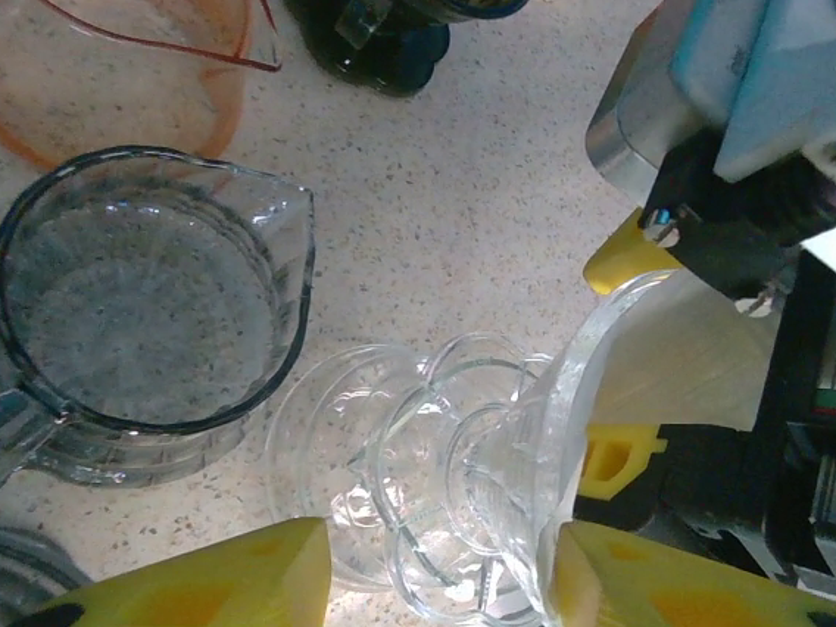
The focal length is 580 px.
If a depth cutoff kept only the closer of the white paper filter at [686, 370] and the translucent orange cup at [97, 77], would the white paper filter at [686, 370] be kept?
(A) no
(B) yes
B
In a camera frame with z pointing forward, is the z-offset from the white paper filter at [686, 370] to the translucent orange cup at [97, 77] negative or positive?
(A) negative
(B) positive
B
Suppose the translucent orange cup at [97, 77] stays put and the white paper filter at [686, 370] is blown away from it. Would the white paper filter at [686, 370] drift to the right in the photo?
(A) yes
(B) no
A
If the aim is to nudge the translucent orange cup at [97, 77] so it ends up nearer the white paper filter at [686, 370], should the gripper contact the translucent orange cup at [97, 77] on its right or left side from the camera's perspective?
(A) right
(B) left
B
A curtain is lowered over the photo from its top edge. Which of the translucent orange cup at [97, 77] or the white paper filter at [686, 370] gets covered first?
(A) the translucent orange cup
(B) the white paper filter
A
